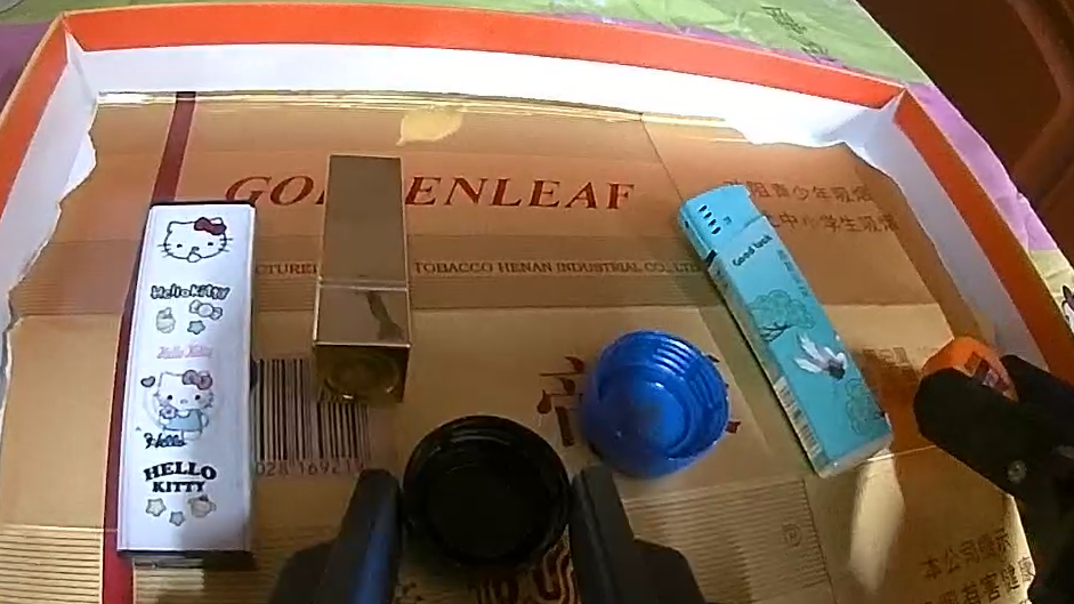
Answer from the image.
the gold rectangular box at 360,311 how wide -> 17 mm
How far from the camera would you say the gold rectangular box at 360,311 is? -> 129 mm
